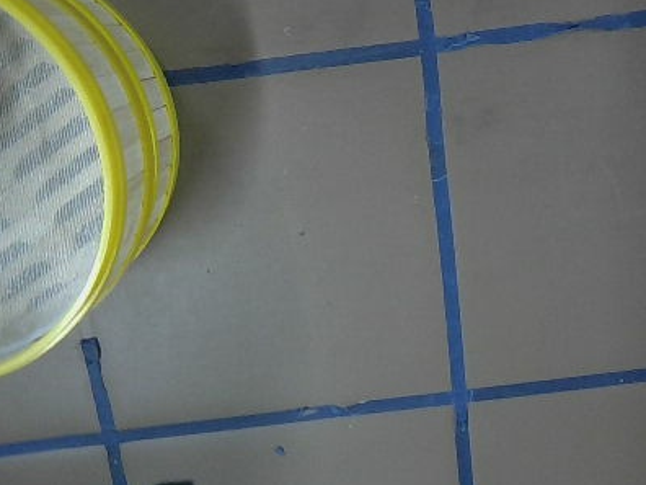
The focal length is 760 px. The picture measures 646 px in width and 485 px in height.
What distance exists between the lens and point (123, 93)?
396mm

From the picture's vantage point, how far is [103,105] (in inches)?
14.31

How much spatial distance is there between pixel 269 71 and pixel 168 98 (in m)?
0.064

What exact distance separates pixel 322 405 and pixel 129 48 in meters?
0.265

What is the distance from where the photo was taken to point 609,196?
481 millimetres

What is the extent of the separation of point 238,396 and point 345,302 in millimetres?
99

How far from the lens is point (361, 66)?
46.8cm

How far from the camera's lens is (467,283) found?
1.646ft

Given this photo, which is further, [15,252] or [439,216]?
[439,216]

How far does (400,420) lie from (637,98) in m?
0.265

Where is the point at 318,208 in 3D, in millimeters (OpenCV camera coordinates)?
(-3, -22, 493)

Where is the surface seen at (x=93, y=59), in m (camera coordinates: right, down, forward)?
(-0.113, -0.090, 0.379)

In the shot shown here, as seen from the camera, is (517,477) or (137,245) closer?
(137,245)

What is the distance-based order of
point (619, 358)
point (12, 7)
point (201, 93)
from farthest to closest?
point (619, 358) > point (201, 93) > point (12, 7)

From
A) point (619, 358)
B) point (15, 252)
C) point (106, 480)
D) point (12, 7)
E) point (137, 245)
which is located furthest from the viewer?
point (106, 480)

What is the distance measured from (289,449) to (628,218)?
11.00 inches

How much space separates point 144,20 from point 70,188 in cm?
12.7

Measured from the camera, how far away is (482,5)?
45.3 centimetres

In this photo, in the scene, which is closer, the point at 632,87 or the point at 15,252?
the point at 15,252

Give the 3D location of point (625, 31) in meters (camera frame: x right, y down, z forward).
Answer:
(0.185, -0.129, 0.451)

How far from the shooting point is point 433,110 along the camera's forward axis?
18.60 inches

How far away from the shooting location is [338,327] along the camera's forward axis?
0.513 m

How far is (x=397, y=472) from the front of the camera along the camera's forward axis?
53.9 centimetres
